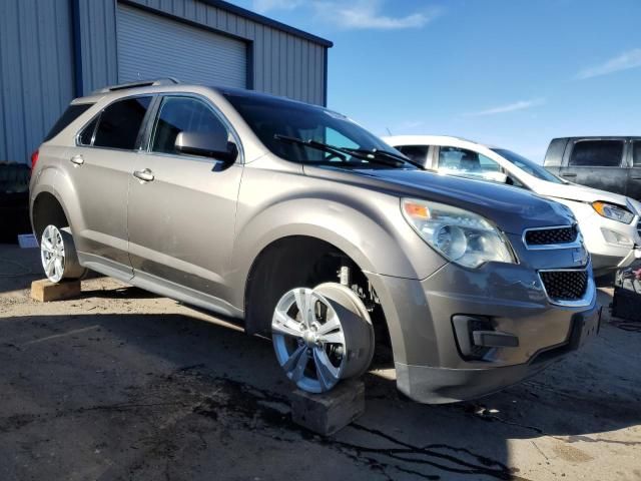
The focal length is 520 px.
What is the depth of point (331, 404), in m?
2.613
